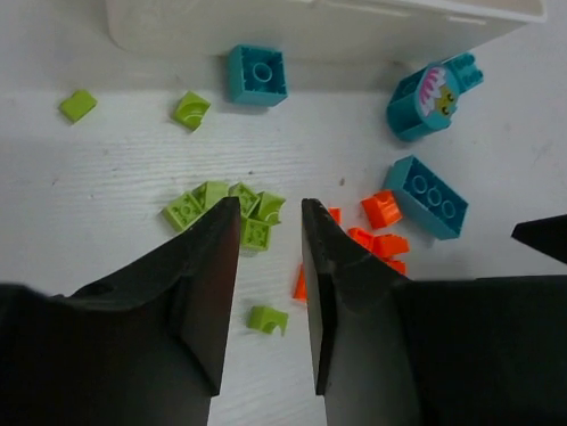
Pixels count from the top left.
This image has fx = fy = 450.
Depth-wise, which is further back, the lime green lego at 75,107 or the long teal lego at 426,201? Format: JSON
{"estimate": "long teal lego"}
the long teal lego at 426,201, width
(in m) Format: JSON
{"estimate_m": 0.04}
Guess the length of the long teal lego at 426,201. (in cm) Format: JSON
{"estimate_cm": 7}
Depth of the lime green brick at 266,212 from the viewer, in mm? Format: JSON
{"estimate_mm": 266}
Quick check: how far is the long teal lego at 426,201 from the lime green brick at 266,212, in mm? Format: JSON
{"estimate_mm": 126}
